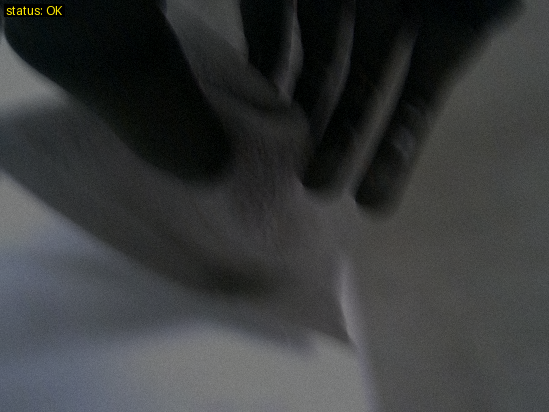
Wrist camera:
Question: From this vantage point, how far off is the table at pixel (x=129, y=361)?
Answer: The table at pixel (x=129, y=361) sits about 25.6 centimeters away.

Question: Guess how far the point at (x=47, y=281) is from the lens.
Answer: Roughly 23.0 centimeters.

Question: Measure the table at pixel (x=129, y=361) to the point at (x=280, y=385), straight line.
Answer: The distance is about 19.0 centimeters.

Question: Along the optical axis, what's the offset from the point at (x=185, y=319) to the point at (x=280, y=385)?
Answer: Roughly 7.1 centimeters farther from the camera.

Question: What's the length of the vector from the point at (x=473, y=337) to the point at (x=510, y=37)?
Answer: That's roughly 49.0 centimeters.

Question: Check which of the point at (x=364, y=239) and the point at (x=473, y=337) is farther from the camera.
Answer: The point at (x=364, y=239), by depth.

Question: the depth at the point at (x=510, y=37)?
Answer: Around 55.8 centimeters.

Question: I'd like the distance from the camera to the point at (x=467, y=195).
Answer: 54.6 centimeters from the camera.

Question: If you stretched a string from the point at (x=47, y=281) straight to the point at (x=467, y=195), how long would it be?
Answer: About 57.2 centimeters.

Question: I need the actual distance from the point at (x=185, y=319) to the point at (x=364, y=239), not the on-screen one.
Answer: 41.8 centimeters or so.

